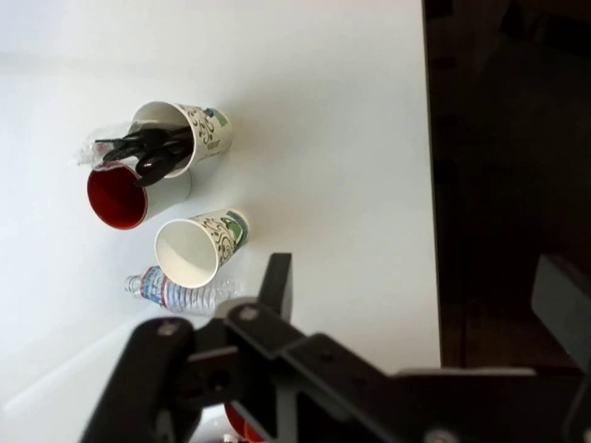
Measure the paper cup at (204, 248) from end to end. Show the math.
Physical size ≈ 11.3 cm
Edge pixels: (157, 259), (247, 240)
Apparent size = √((247 - 157)² + (259 - 240)²) = 92 px
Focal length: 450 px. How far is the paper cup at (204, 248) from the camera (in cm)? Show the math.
Distance = focal length · physical size / apparent size = 450 · 11.3 / 92 = 55.3 cm
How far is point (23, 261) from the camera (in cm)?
78.8
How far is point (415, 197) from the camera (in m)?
0.56
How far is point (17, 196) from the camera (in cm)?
75.2
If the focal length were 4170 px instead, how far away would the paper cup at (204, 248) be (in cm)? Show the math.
Distance = focal length · physical size / apparent size = 4170 · 11.3 / 92 = 512.2 cm
